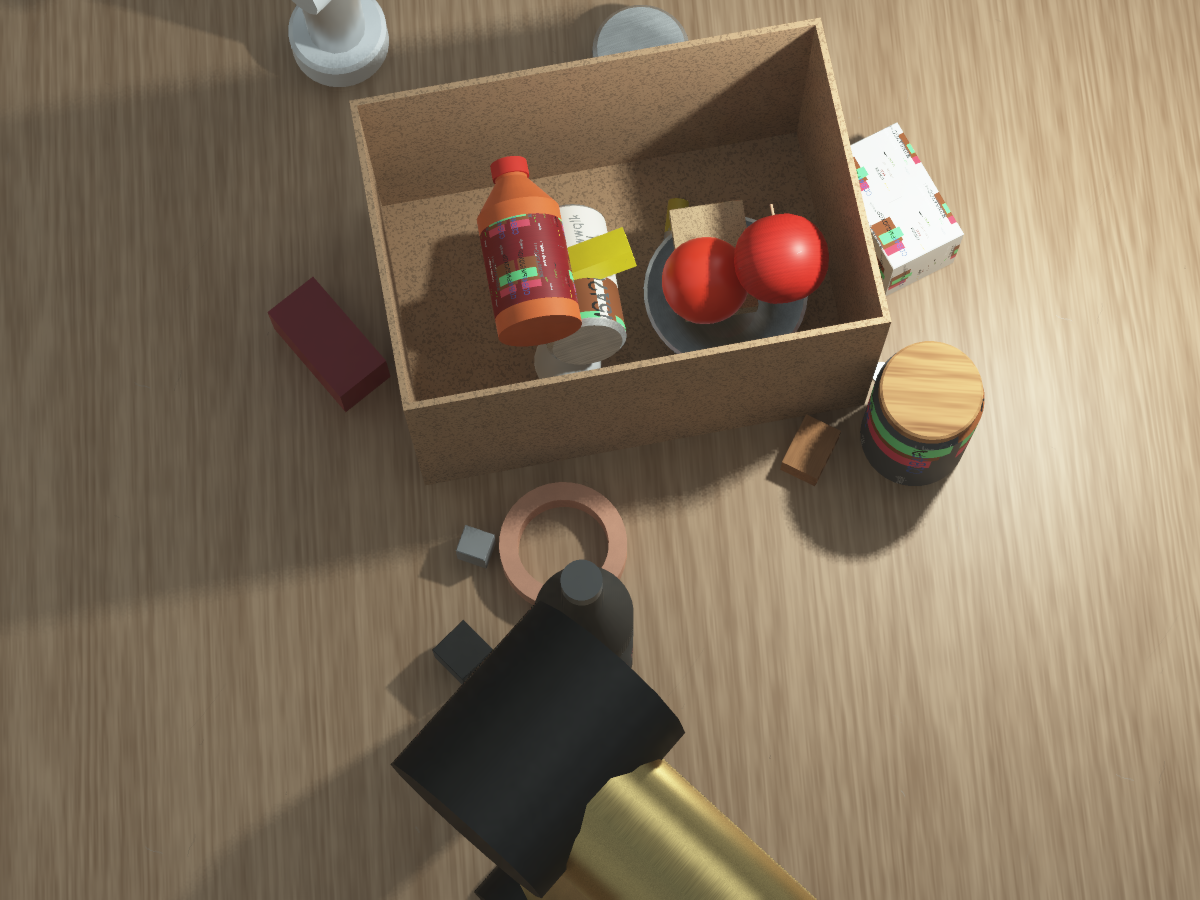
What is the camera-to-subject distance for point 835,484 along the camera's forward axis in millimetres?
2108

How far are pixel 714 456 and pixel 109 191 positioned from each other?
22.82 inches

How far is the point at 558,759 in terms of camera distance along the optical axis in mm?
1285

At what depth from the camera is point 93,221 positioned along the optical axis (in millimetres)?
2177

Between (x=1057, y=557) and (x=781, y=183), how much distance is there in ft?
1.324

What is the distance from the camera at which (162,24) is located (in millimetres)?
2228

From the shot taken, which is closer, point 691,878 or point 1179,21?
point 691,878

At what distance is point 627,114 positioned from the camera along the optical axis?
2084mm

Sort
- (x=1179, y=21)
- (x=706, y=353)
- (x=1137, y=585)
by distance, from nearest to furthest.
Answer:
(x=706, y=353) → (x=1137, y=585) → (x=1179, y=21)

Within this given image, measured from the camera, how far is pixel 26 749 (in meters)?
2.051

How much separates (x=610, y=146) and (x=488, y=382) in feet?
0.750

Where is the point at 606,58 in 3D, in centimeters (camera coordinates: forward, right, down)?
(197.6, 0.5, -31.0)

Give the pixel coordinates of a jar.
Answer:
(922, 413)

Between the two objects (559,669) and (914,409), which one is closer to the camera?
(559,669)

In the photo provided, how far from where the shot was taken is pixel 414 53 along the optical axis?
2218 millimetres

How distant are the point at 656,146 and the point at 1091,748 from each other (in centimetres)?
63.0

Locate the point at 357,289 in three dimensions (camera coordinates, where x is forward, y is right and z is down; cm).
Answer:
(215.8, -21.0, -13.9)

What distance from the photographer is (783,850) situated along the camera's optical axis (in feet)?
6.641
